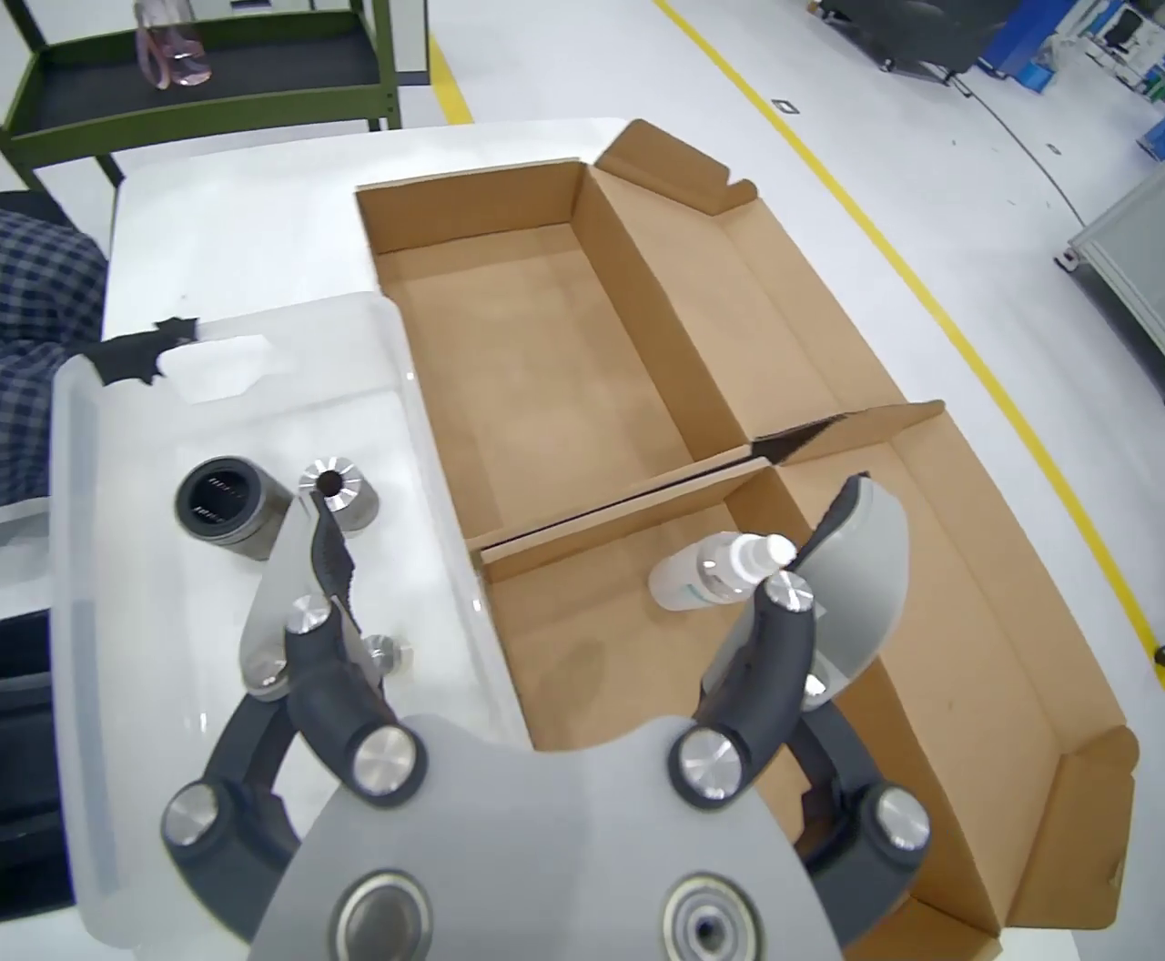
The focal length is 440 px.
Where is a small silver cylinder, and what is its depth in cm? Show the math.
Pixel: (338, 479)
Opposite edges: (311, 463), (372, 519)
Span in pixels = √((372 - 311)² + (519 - 463)²) = 83 px
Actual span ≈ 5.6 cm
Depth = focal length × actual span / span in pixels = 440 × 5.6 / 83 = 29.7 cm
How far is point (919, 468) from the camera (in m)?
0.404
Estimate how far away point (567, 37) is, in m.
1.835
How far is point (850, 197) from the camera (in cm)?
169.6
